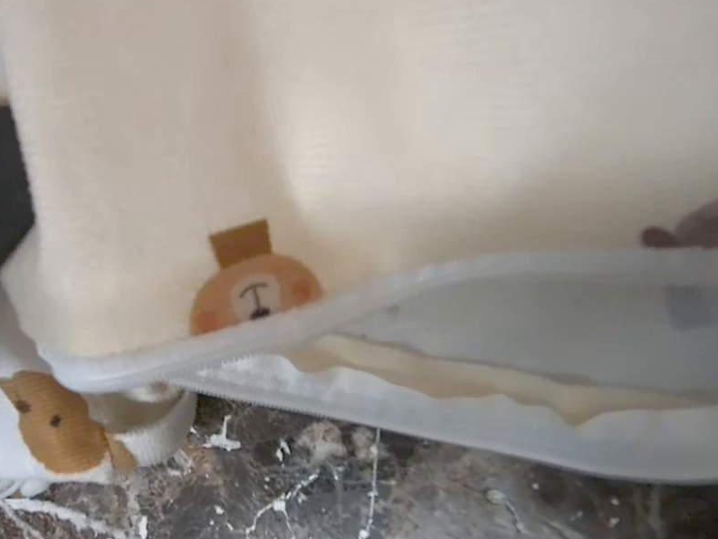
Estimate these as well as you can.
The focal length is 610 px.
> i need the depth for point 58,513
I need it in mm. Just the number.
210
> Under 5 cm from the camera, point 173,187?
Nope.
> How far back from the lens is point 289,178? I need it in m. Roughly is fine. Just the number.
0.12
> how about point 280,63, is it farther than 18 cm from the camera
Nope.
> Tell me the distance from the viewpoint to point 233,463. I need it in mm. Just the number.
182
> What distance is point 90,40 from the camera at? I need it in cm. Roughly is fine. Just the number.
11
